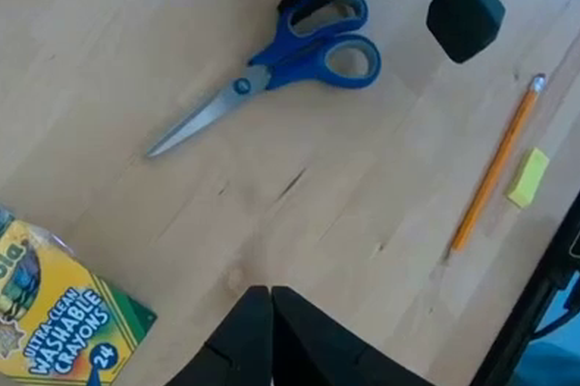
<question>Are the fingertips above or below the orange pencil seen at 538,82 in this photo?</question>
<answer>below</answer>
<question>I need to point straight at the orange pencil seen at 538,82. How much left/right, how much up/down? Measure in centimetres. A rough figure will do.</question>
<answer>26 cm to the right, 4 cm up</answer>
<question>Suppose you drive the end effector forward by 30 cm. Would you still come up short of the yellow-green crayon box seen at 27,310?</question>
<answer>no</answer>
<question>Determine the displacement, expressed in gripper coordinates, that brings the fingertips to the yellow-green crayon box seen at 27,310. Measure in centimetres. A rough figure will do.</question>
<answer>11 cm to the left, 7 cm down, 12 cm forward</answer>
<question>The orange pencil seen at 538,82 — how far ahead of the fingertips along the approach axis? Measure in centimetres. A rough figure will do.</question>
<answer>about 33 cm</answer>
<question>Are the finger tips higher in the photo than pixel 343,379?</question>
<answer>yes</answer>
